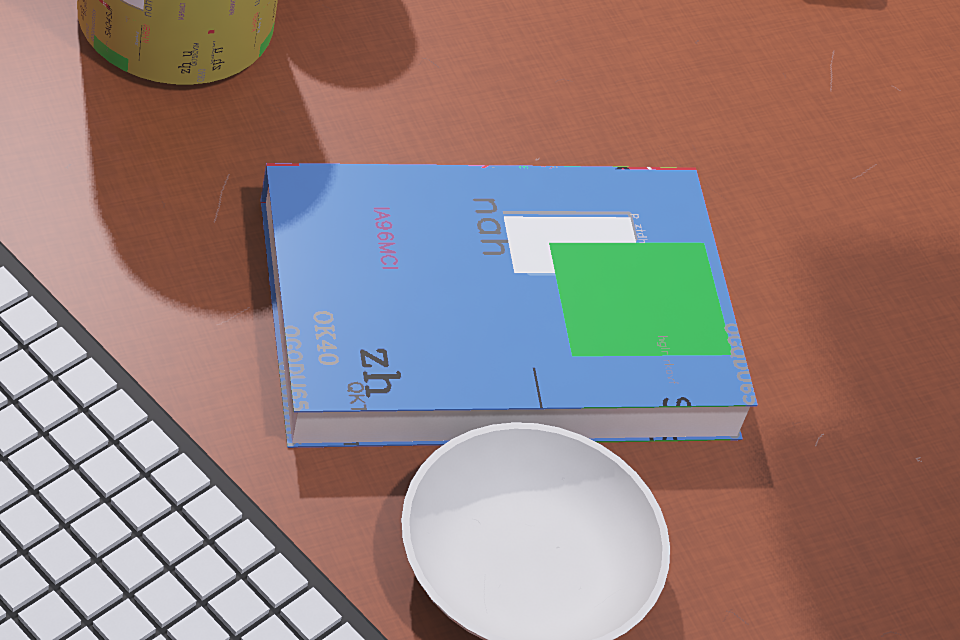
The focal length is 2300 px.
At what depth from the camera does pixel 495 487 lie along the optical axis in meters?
0.913

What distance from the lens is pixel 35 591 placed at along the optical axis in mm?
836

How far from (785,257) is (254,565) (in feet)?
0.981

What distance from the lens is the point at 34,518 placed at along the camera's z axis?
2.804ft

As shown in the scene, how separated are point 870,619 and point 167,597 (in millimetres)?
278

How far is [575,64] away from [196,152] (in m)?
0.190

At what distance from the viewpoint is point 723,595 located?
0.907 meters

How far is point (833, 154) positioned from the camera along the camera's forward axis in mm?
1070

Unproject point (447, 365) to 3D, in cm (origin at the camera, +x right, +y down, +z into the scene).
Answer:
(-1.3, 1.8, 92.2)

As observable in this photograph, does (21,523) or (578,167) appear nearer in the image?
(21,523)

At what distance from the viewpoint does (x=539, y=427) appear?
2.995ft

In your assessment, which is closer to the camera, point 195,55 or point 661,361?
point 661,361

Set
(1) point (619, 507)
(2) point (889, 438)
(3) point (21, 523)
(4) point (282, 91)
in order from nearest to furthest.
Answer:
(3) point (21, 523), (1) point (619, 507), (2) point (889, 438), (4) point (282, 91)

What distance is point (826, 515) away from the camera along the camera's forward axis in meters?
0.940

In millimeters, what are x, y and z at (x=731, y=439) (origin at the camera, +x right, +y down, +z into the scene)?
(104, 50, 955)

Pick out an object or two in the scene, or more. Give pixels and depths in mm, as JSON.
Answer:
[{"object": "book", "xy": [498, 303], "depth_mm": 947}]

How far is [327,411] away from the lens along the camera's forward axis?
0.899 m

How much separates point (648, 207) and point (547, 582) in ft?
0.618
